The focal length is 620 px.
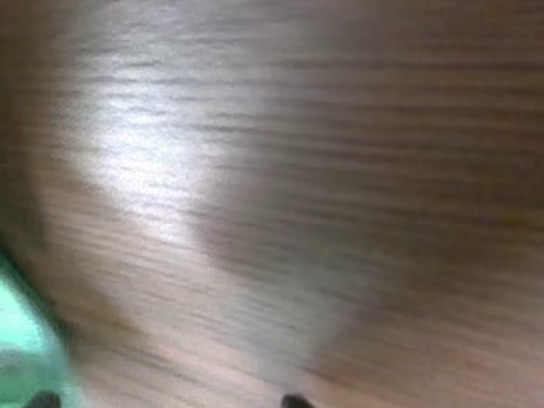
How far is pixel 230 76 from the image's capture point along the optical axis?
0.07 metres

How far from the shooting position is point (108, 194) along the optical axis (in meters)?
0.09

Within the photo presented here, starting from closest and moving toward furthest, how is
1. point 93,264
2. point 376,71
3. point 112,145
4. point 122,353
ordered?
point 376,71
point 112,145
point 93,264
point 122,353

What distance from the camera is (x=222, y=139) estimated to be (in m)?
0.07

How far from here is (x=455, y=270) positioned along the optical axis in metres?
0.07

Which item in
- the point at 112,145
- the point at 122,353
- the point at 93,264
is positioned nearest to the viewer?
the point at 112,145

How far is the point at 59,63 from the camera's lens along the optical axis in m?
0.08

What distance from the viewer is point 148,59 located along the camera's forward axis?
0.227ft

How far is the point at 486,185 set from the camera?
0.06m

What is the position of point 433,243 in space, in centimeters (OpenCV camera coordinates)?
(1.7, 0.4, 7.0)

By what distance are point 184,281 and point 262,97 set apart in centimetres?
4.1

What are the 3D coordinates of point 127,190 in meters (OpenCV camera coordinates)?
(-0.021, -0.002, 0.088)

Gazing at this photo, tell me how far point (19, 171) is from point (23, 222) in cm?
1.5

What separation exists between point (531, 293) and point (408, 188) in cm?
1.7

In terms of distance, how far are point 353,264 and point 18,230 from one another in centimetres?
6.7

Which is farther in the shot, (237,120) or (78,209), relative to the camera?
(78,209)

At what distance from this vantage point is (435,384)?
87 mm

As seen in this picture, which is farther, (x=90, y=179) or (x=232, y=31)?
(x=90, y=179)

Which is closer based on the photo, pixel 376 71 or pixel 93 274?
pixel 376 71

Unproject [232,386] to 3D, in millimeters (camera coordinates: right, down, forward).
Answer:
(-8, 33, 114)

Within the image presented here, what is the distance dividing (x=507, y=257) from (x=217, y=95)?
3.4cm

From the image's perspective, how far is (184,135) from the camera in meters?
0.07
